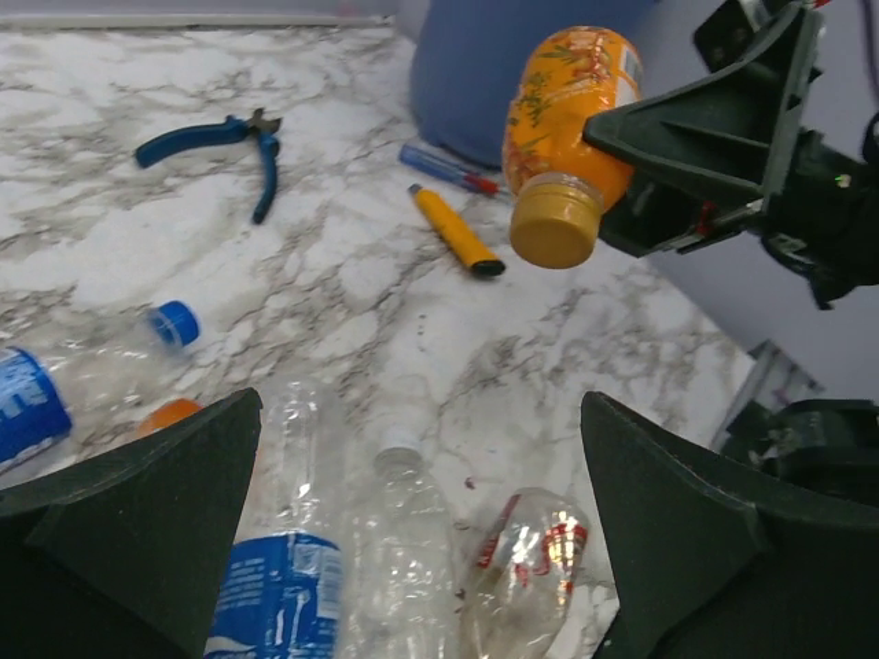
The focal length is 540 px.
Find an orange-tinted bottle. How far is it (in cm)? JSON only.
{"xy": [584, 72], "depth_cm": 25.2}
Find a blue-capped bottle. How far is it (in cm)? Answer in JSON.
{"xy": [279, 604], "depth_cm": 25.0}
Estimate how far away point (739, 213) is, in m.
0.249
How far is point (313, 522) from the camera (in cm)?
34.0
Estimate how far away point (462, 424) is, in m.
0.432
